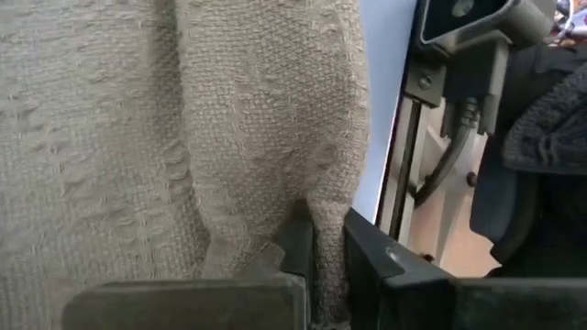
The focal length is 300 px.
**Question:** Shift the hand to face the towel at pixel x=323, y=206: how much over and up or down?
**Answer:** Left: 0.002 m, up: 0.014 m.

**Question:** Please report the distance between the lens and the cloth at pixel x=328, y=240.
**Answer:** About 0.085 m.

